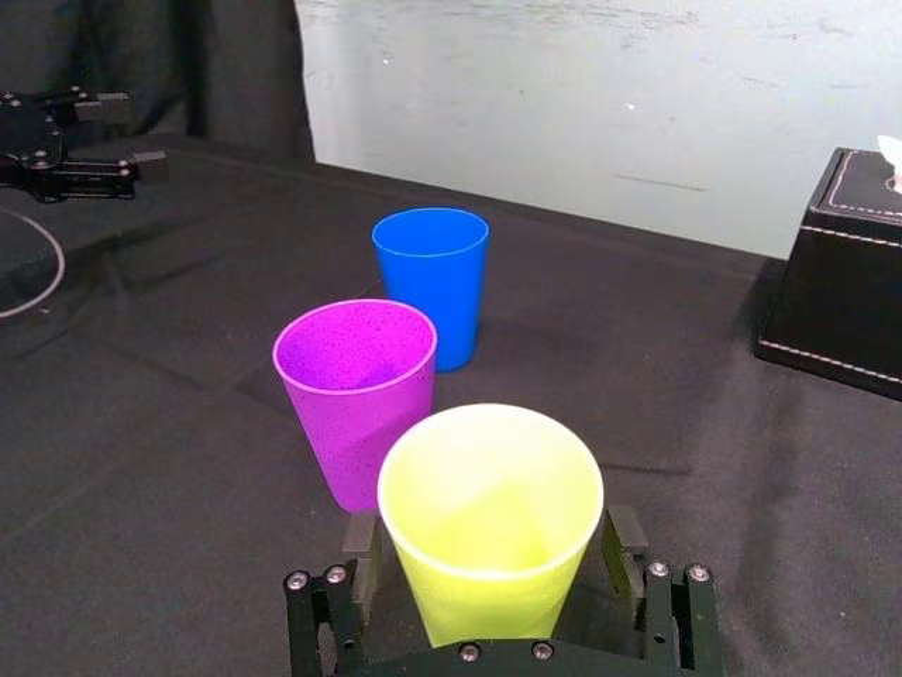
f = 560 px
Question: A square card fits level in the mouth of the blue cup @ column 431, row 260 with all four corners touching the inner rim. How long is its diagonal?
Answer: 2.3 in

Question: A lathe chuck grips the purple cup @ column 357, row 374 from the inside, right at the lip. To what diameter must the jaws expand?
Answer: 2.4 in

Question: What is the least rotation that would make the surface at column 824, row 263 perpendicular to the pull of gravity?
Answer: 88 degrees

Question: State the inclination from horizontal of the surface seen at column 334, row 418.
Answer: 82 degrees

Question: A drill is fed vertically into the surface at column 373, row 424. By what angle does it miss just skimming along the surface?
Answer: 8 degrees

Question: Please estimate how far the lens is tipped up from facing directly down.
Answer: 55 degrees

